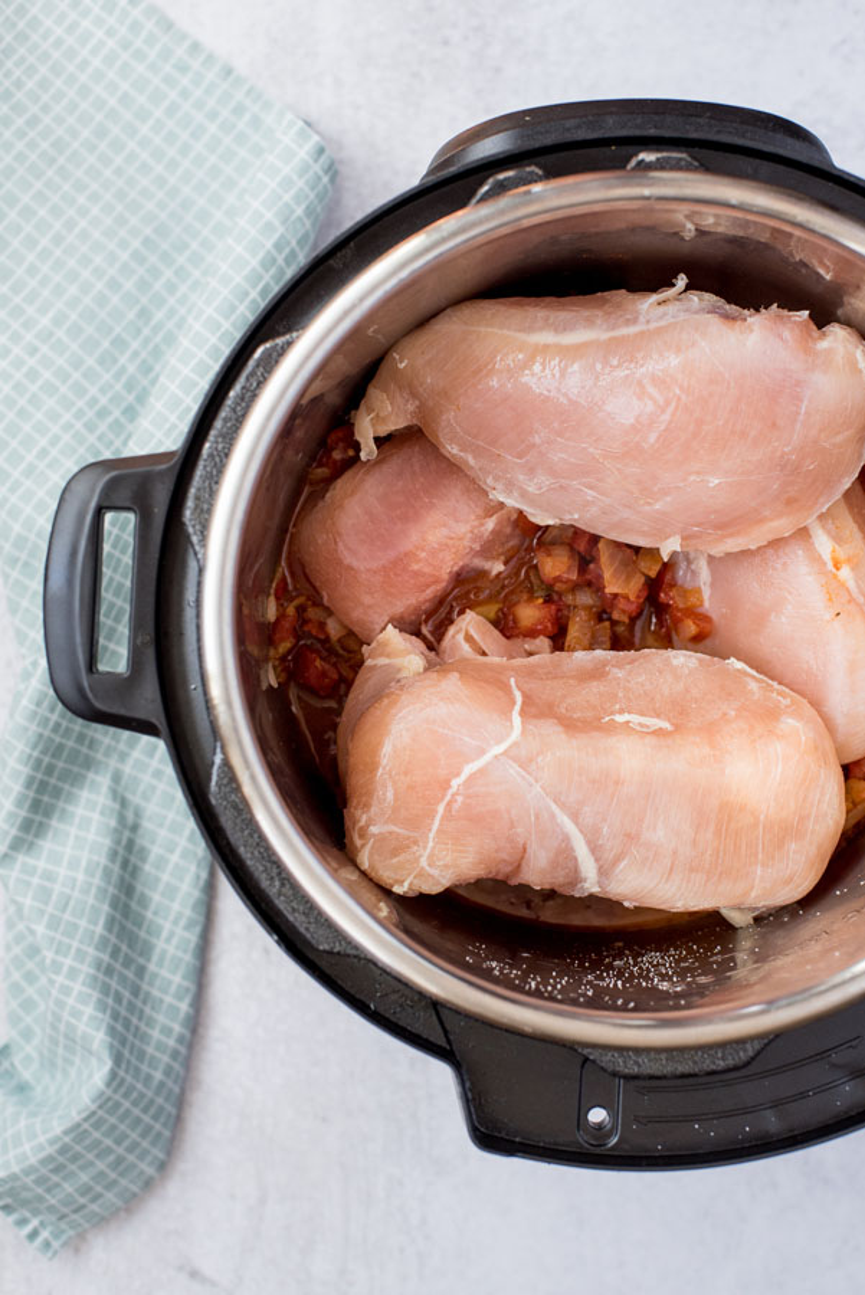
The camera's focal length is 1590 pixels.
The raw chicken breast near 596,780 has a width of 7 centimeters.
In real life, the raw chicken breast near 596,780 is about 15 centimeters long.
Relative to the camera, the side handle near 87,583 sits at a depth of 47 centimeters.
Taking its longest dimension, the side handle near 87,583 measures about 8 centimeters.
